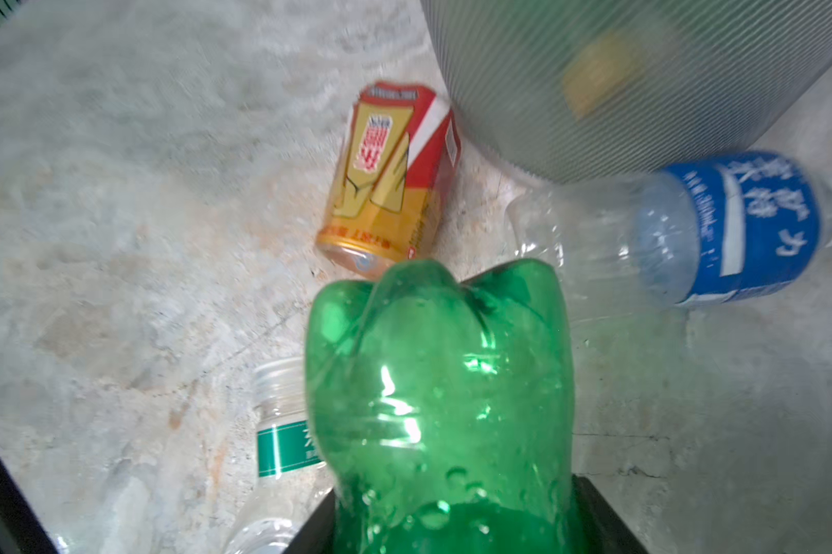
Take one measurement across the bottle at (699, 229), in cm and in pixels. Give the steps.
Real span ≈ 5.8 cm
Edges: (688, 163), (712, 302)
Apparent span = sqrt((712 - 688)^2 + (302 - 163)^2) = 141 px
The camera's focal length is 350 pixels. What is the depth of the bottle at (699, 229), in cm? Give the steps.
Distance = focal length * real span / apparent span = 350 * 5.8 / 141 = 14.4 cm
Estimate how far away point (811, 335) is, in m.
0.179
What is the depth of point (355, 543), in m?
0.063
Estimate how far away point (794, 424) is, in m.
0.171
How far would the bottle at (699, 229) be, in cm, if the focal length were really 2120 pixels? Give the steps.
Distance = focal length * real span / apparent span = 2120 * 5.8 / 141 = 87.2 cm
